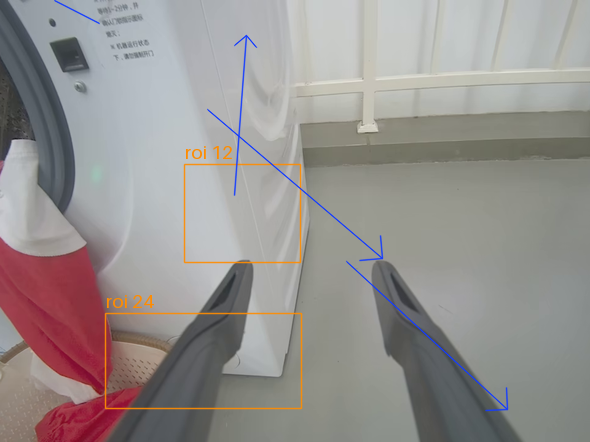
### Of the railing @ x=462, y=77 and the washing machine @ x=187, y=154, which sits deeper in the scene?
railing

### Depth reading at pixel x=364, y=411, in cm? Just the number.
42

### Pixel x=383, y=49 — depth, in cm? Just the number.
106

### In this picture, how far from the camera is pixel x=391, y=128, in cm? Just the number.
114

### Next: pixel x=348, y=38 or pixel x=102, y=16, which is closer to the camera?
pixel x=102, y=16

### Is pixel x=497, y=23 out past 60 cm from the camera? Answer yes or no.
yes

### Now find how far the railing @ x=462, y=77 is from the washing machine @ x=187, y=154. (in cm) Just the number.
107

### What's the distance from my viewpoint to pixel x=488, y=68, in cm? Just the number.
104

